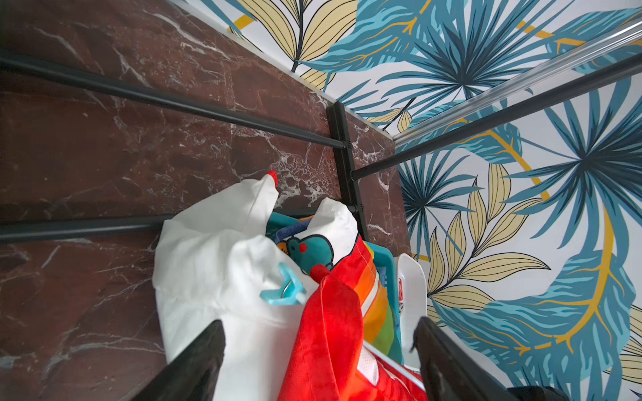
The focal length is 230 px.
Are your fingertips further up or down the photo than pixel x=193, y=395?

In the photo, the fingertips appear further up.

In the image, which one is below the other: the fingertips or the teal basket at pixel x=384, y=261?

In the image, the fingertips are below the teal basket at pixel x=384, y=261.

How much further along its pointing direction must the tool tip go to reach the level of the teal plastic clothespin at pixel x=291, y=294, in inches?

Something like 3.2 in.

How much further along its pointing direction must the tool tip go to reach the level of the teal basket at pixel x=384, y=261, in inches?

Something like 12.3 in.

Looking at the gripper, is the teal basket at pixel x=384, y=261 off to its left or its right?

Easy: right.

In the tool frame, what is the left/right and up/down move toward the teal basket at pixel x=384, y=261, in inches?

The sideways and vertical offset from the gripper's axis to the teal basket at pixel x=384, y=261 is 5.4 in to the right and 9.5 in down.

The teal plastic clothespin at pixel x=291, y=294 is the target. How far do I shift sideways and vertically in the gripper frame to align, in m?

The gripper should go 0.026 m to the left and 0.073 m down.

